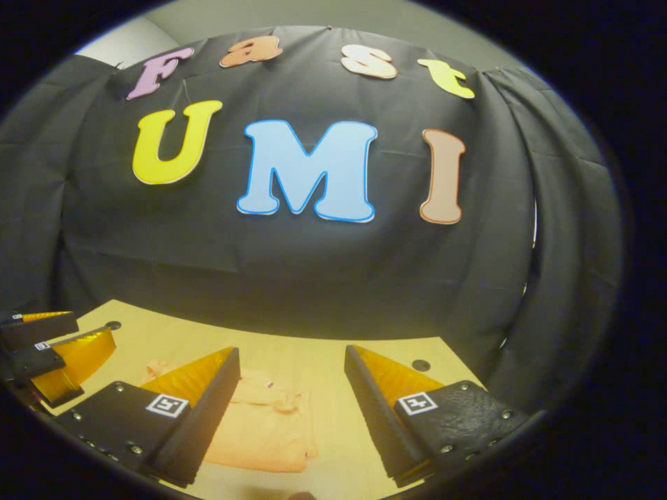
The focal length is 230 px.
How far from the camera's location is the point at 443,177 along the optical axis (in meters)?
0.53

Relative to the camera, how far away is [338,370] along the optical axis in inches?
17.55

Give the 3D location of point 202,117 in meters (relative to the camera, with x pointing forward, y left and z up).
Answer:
(0.458, 0.359, 0.460)

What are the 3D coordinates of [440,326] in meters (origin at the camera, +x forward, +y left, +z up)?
(0.620, -0.359, -0.268)

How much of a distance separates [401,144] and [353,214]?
0.27 meters

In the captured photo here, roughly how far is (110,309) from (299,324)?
636mm

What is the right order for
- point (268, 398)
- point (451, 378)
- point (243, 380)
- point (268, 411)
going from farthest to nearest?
point (451, 378), point (243, 380), point (268, 398), point (268, 411)

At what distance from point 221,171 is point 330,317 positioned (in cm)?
53.3

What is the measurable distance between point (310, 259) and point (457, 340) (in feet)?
1.86

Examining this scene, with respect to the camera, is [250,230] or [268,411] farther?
[250,230]

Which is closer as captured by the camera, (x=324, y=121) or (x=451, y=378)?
(x=451, y=378)

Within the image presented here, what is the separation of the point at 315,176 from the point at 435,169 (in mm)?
332

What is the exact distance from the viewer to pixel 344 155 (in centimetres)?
52.1

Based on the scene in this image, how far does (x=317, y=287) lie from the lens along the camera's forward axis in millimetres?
562

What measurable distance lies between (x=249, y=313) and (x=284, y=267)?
0.600ft

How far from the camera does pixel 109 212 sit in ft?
1.49

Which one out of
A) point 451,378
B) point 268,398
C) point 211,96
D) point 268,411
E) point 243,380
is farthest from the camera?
point 211,96

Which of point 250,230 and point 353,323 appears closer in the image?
point 250,230

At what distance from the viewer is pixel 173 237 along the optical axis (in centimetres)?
50.2

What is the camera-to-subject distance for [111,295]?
495 millimetres

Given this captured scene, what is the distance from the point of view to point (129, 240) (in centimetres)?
48.2

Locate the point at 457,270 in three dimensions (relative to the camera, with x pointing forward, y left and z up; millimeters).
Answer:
(592, -378, -65)

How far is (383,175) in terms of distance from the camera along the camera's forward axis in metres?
0.53
